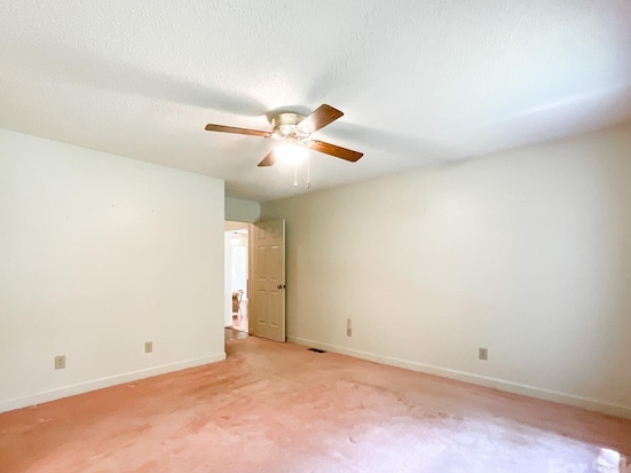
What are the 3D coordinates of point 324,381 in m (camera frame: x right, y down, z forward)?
(0.09, 1.55, 3.44)

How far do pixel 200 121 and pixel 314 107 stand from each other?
3.08 ft

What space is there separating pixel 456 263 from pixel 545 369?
123cm

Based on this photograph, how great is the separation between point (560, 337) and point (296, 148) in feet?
9.37

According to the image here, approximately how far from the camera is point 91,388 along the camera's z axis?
10.1 feet

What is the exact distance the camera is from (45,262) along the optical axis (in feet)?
9.48

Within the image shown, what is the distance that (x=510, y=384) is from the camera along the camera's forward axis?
3.24 m

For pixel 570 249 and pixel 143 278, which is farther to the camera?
pixel 143 278

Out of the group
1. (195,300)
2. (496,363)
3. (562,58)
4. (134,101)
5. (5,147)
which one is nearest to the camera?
(562,58)

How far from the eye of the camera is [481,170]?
3.56 m

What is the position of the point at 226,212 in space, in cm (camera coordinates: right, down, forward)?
(-150, -39, 543)

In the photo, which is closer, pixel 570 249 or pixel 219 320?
pixel 570 249

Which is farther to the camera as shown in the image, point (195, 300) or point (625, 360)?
point (195, 300)

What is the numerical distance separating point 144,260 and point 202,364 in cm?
147

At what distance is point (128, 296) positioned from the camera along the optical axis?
3440 millimetres

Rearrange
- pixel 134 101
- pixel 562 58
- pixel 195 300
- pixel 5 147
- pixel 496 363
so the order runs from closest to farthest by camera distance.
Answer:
pixel 562 58, pixel 134 101, pixel 5 147, pixel 496 363, pixel 195 300

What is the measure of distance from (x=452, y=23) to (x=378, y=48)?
1.17 feet

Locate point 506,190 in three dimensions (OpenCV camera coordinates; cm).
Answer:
(188, -45, 339)

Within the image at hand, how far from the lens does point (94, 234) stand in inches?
127

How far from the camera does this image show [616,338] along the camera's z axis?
278 centimetres

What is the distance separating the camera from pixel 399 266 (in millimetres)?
4133

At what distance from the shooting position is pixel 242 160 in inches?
140

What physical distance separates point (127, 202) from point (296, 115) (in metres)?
2.24
